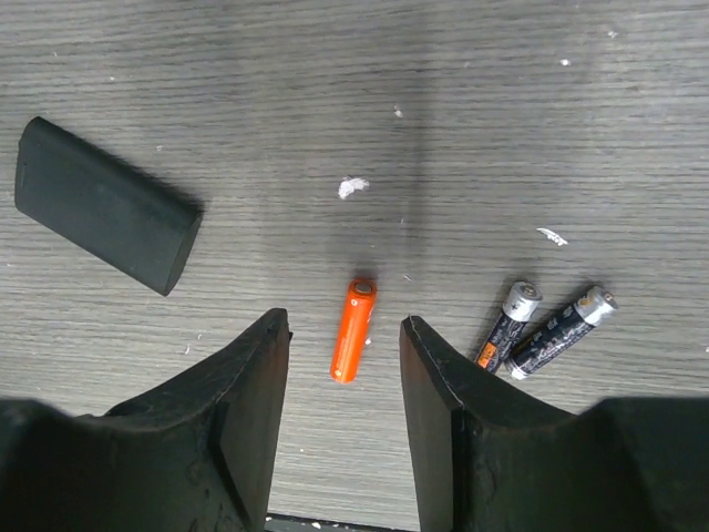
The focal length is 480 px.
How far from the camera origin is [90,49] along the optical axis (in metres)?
0.141

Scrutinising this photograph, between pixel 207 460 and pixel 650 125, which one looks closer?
pixel 207 460

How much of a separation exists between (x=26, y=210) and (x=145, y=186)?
4.9 cm

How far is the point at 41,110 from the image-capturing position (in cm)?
15.4

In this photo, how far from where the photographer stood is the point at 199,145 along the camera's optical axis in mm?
152

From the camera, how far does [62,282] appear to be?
0.631ft

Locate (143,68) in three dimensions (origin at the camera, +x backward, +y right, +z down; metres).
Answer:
(-0.141, -0.063, -0.059)

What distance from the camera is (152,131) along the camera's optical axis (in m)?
0.151

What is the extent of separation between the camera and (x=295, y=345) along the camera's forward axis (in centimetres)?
19.0

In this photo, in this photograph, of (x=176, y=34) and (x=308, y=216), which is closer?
(x=176, y=34)

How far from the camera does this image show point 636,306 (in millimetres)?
157

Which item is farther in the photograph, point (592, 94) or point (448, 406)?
point (592, 94)

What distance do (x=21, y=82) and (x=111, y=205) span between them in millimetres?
46

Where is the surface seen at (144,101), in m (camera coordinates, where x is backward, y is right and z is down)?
(-0.147, -0.065, -0.051)

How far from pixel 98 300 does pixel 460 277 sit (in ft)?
0.475

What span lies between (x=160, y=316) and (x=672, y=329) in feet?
0.619

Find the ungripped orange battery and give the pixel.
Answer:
(353,329)

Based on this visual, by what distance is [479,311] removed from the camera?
0.551ft
